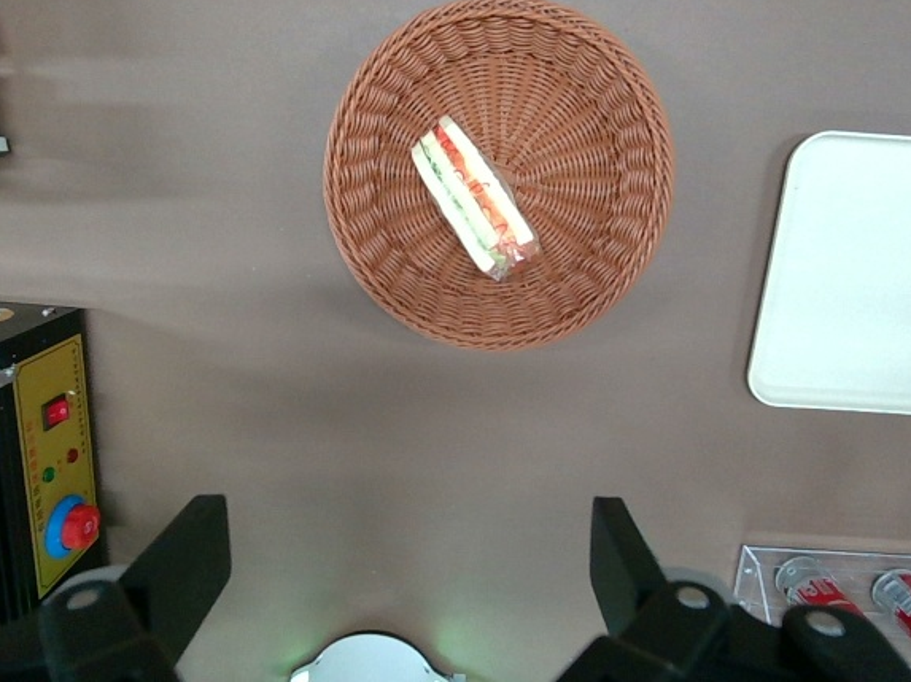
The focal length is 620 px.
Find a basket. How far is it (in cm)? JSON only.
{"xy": [582, 277], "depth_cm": 56.5}
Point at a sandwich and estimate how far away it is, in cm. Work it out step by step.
Pixel: (472, 196)
Opposite edges: (443, 217), (499, 180)
Size in pixels = sqrt((499 - 443)^2 + (217 - 180)^2) = 67 px
True size ≈ 5.2 cm
Distance from the camera = focal length * true size / size in pixels = 620 * 5.2 / 67 = 48.1 cm
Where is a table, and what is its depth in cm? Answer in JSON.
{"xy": [234, 398], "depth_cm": 63.1}
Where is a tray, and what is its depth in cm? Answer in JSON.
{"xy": [868, 277], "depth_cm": 58.6}
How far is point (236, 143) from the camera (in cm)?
56.6
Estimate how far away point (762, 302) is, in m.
0.591
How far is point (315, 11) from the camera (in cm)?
53.6
